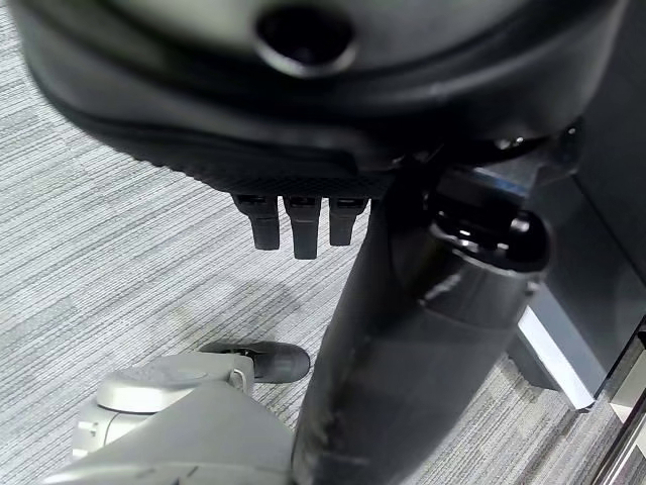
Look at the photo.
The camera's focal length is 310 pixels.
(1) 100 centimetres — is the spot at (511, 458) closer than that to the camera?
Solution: yes
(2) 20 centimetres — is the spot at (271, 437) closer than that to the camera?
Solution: yes
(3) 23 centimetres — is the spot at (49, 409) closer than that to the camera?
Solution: no
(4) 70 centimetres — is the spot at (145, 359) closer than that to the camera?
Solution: yes
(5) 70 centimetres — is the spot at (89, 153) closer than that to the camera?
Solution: yes
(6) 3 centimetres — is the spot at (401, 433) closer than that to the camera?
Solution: no
